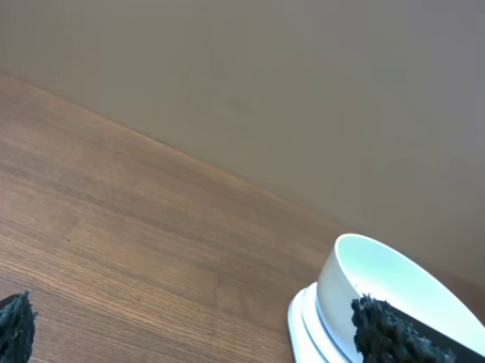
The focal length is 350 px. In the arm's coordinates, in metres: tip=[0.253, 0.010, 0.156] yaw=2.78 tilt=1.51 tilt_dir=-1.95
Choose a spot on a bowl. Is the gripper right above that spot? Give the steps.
Bowl: pixel (366, 270)
Where the gripper would land: below the picture
Offset right in the picture ≈ 0.248 m
Offset up in the picture ≈ 0.234 m
Picture right, in the arm's axes = (cos(yaw), sin(yaw)) = (cos(2.78), sin(2.78)) = (-0.935, 0.354)
Picture up, in the arm's axes = (-sin(yaw), cos(yaw)) = (-0.354, -0.935)
Move = offset right * picture right + offset up * picture up = 0.248 * (-0.935, 0.354) + 0.234 * (-0.354, -0.935) = (-0.315, -0.131) m
Goal = tip + move = (0.253, 0.010) + (-0.315, -0.131) = (-0.062, -0.121) m
Distance to move = sqrt((-0.315)^2 + (-0.131)^2) = 0.341 m
Lined up (within 0.02 m)? 0.341 >= 0.02, so no
